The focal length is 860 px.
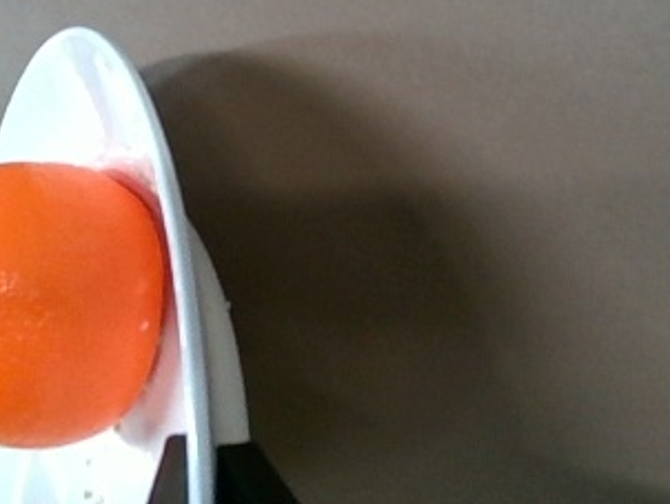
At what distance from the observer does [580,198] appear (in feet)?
0.55

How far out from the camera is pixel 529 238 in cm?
17.8

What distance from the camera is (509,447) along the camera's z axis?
0.19 meters

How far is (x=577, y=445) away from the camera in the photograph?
7.07 inches

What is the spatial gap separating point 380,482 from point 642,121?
111 millimetres

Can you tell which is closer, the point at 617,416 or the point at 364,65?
the point at 617,416

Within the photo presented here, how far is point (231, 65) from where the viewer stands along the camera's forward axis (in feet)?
0.74

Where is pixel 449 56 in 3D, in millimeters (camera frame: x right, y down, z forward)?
(24, -42, 181)

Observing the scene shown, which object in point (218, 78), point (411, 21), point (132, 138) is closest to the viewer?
point (411, 21)

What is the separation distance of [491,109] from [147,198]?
84mm

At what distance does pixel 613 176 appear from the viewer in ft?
0.53

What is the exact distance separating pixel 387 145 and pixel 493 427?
6.6 cm

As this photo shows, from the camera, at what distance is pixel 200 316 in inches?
6.12

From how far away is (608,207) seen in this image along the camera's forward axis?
0.541 ft

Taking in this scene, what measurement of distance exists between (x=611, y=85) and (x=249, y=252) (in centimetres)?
11.1

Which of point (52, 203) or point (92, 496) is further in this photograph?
point (92, 496)

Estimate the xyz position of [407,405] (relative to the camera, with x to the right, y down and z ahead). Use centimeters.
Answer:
(1.7, 3.6, 20.8)

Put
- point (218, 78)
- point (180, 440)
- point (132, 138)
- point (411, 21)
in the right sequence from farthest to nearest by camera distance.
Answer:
point (218, 78), point (132, 138), point (411, 21), point (180, 440)

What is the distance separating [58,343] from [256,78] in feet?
0.28

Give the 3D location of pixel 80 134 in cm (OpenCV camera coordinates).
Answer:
(-7.0, -3.2, 23.1)

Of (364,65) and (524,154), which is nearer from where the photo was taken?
(524,154)

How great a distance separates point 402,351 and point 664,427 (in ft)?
0.20

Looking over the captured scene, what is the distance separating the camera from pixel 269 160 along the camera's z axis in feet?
0.73
